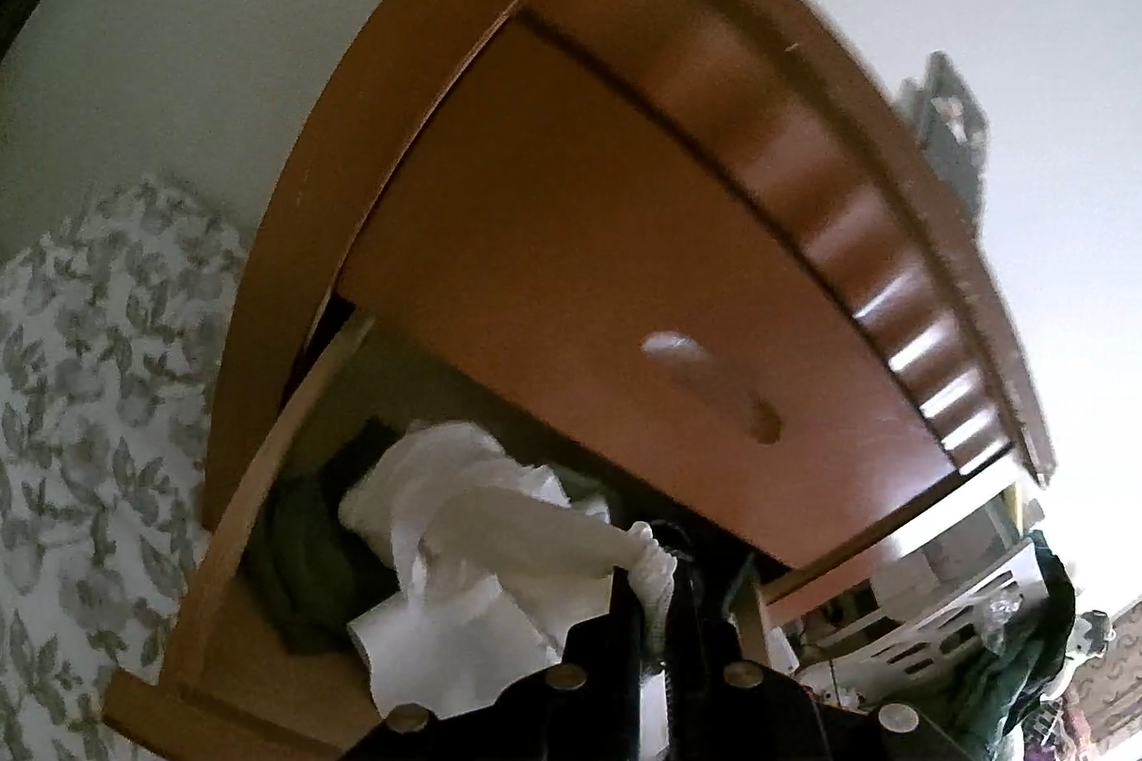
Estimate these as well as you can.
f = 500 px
A crop window starts centred on the image; to bring it closer to the dark green garment at <314, 575>, should it slide left or right?
=> Left
Which vertical rule-of-thirds line is the dark green garment at <314, 575> nearer to: right or left?
=> Left
